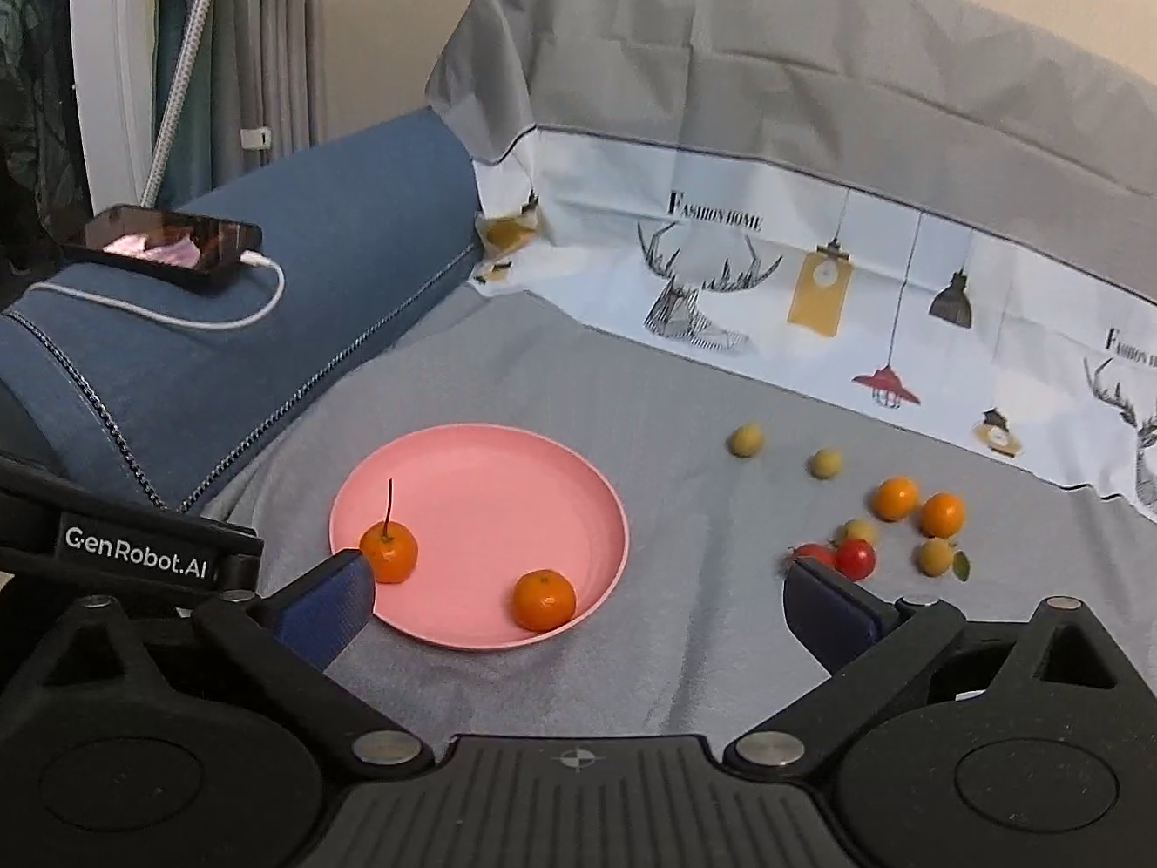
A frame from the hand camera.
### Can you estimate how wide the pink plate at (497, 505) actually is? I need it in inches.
7.9

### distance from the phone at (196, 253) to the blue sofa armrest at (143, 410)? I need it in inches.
4.8

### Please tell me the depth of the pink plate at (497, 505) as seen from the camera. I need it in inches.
18.4

